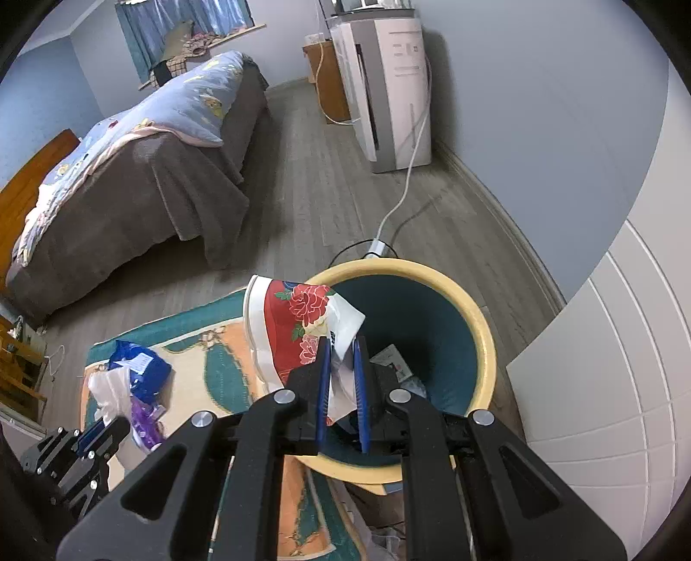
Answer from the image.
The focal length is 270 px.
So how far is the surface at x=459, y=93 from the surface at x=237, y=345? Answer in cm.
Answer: 84.8 cm
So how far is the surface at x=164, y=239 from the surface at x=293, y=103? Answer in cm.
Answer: 174.0 cm
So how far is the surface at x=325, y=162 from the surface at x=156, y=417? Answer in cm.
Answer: 106.2 cm
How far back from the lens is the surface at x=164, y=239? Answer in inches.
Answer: 27.8 in
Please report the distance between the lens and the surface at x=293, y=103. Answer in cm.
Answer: 180.8 cm
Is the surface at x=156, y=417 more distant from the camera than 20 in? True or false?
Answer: False
